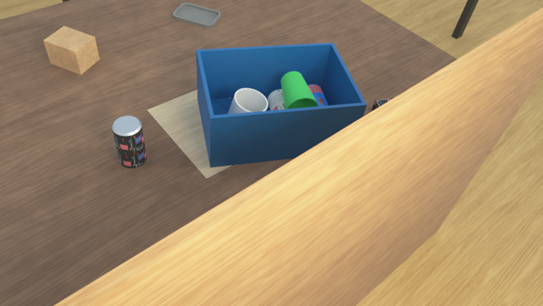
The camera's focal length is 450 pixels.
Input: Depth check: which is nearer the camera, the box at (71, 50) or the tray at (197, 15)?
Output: It's the box.
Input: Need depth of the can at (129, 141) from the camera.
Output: Approximately 1.04m.
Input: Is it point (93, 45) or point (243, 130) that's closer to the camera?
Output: Looks like point (243, 130).
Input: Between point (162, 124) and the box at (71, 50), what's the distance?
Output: Looks like 0.34m.
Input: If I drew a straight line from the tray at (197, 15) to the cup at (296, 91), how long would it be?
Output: Roughly 0.64m.
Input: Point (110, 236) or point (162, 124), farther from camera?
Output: I'd go with point (162, 124).
